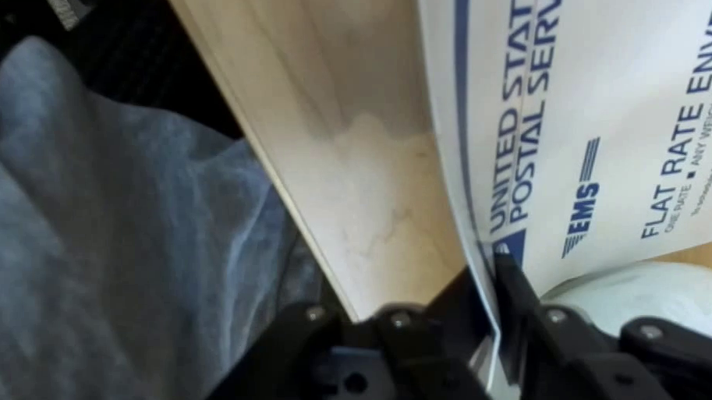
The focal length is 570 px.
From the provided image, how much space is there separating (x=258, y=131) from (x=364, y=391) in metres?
0.07

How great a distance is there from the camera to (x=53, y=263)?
10.3cm

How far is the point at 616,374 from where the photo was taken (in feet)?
0.32

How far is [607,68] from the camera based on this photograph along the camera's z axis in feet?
0.50

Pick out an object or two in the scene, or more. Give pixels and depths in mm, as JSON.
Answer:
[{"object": "tan desk", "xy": [372, 196], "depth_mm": 166}]

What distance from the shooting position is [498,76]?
13.3 cm

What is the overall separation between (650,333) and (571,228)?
7.2 centimetres

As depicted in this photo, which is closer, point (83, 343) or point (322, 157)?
point (83, 343)

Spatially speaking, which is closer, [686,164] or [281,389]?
[281,389]

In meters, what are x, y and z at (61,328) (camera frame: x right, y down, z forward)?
(-0.052, 0.023, 0.101)

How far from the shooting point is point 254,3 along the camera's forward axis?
0.13m

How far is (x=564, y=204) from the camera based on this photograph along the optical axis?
0.18m

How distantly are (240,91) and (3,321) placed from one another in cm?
7.1

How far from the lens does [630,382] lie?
0.308 ft

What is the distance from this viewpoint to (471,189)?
0.463ft

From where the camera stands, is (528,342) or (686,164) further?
(686,164)

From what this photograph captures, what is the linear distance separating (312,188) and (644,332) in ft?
0.30

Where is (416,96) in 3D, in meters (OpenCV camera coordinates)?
(0.016, -0.027, 0.150)
